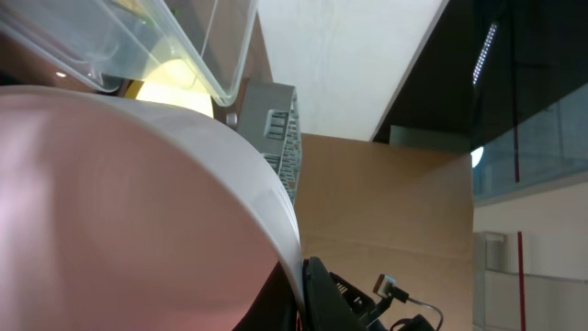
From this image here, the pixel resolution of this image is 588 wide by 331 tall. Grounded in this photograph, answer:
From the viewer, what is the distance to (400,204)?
1.136 meters

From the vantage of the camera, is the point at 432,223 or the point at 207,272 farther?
the point at 432,223

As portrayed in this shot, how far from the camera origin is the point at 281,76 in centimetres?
86.9

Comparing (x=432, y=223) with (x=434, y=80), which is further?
(x=432, y=223)

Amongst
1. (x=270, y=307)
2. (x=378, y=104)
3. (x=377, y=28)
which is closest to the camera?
(x=270, y=307)

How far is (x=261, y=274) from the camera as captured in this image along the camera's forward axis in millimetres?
134

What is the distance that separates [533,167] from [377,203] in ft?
4.625

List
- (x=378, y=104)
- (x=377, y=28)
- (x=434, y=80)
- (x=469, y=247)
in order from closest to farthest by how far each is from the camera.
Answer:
1. (x=377, y=28)
2. (x=434, y=80)
3. (x=378, y=104)
4. (x=469, y=247)

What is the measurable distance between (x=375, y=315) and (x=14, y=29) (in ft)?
1.923

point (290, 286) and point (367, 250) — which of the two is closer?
point (290, 286)

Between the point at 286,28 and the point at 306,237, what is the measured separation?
741 millimetres

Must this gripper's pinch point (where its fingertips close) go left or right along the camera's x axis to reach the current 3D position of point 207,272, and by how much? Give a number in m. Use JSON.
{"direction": "left", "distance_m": 0.041}

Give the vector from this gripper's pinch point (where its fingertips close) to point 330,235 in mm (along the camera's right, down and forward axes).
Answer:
(128, 228, 1027)

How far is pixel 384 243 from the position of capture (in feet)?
3.616

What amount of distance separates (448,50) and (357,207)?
0.635 meters

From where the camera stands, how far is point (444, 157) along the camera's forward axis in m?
1.173

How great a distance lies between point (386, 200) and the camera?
3.752 feet

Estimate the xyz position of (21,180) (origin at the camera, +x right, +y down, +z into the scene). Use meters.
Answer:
(-0.097, 0.005, 0.105)

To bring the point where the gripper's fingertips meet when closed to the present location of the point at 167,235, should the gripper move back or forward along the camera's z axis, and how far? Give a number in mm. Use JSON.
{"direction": "forward", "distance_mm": 40}

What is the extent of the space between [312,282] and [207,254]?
0.257ft

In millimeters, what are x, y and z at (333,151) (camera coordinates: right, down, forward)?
(148, -60, 1213)

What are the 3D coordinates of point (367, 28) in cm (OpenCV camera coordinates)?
(15.0, -29.0, 63.0)

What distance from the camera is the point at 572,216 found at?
5.626ft

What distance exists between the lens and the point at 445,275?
105.8 centimetres

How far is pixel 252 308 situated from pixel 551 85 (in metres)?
1.233

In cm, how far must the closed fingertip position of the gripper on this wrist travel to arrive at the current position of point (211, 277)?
6.1

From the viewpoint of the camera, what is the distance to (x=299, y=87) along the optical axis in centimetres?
91.3
